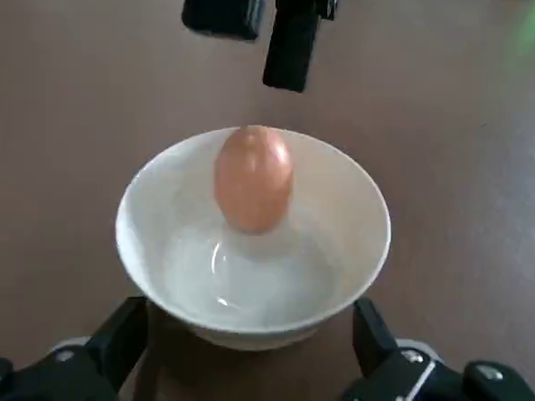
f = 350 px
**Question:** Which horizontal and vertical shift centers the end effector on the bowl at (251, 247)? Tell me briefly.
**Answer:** 0.003 m left and 0.014 m up in the gripper's frame.

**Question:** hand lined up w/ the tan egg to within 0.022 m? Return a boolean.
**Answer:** False

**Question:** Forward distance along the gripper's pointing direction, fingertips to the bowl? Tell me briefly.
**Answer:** Close to 0.038 m.

